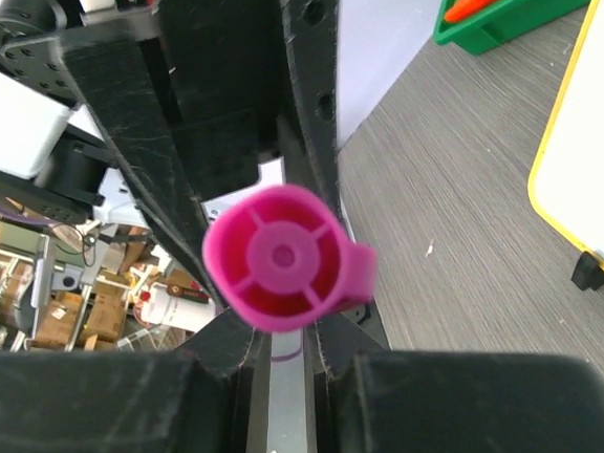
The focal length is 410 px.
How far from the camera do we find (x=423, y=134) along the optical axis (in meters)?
0.56

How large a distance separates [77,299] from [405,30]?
4134mm

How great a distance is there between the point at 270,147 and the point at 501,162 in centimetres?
34.1

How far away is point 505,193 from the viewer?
0.41 m

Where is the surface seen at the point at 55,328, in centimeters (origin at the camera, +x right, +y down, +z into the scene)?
(-227.8, 94.3, 371.3)

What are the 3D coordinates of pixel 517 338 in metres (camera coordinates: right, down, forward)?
(0.185, 0.096, 0.351)

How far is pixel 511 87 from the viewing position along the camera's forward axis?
456mm

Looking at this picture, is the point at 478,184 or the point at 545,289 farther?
the point at 478,184

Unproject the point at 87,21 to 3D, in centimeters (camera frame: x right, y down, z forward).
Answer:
(-6.8, -6.5, 12.9)

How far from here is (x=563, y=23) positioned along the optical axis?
16.80 inches

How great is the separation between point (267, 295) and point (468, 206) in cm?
42.6

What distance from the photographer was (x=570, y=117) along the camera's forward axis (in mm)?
308

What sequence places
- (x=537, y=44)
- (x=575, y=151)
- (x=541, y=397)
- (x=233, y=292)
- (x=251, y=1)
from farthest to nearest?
(x=537, y=44)
(x=575, y=151)
(x=251, y=1)
(x=233, y=292)
(x=541, y=397)

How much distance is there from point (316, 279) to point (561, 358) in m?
0.04

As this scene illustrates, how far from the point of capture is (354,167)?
67.8 cm

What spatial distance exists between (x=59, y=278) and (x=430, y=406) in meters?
0.97

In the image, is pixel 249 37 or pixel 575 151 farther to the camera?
pixel 575 151

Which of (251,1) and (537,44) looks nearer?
(251,1)

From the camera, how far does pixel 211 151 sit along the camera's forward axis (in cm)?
16.1

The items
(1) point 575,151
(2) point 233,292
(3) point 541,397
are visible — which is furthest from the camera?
(1) point 575,151

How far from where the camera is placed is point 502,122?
449 millimetres

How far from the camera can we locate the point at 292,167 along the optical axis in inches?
6.63

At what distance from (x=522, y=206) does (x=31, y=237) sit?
445.6 cm
